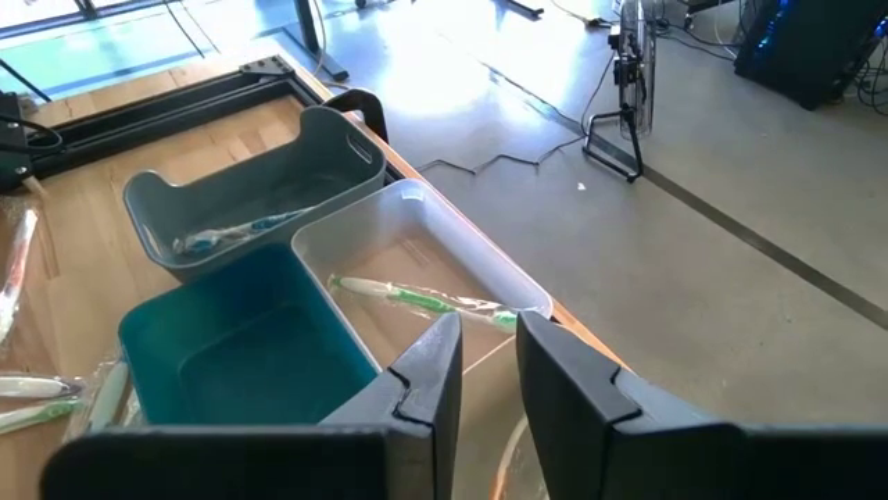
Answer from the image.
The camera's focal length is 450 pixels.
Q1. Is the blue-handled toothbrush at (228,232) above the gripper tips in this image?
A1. Yes

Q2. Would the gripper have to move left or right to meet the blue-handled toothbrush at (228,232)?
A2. Left

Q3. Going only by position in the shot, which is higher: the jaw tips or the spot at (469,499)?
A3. The jaw tips

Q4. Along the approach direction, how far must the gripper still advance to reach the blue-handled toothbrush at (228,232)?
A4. 0.316 m

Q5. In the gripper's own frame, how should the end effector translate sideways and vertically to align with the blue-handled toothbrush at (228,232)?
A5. 0.231 m left, then 0.082 m down

